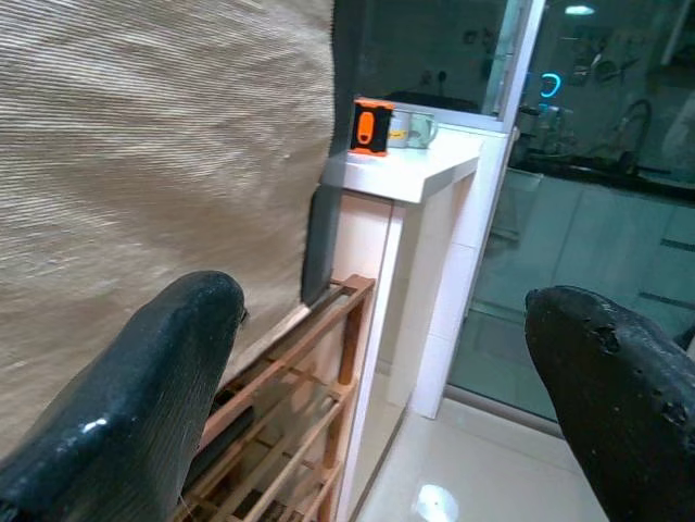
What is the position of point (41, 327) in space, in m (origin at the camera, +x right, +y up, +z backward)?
(-0.137, -0.033, -0.196)

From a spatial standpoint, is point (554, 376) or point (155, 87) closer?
point (554, 376)

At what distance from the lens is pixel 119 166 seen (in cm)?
20.8

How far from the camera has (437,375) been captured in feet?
3.929

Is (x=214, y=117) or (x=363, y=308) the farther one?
(x=363, y=308)

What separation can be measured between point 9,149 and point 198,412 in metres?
0.149

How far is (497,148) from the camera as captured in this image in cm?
100.5

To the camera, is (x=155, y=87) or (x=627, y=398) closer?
(x=627, y=398)

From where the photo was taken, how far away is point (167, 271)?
25.5 cm

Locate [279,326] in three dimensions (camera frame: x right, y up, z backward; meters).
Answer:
(-0.062, -0.068, -0.414)

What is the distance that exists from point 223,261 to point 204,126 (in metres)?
0.096

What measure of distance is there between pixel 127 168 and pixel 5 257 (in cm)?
6.4

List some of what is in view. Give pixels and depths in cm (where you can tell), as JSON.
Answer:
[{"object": "cloth", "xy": [142, 143], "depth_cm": 21.5}, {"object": "white counter", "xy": [418, 163]}]

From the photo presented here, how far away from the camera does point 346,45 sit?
410mm

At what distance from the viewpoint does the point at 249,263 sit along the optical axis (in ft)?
1.113

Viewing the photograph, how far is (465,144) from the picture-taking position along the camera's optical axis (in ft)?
3.347

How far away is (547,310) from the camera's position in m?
0.090

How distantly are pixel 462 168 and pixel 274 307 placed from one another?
0.606 meters
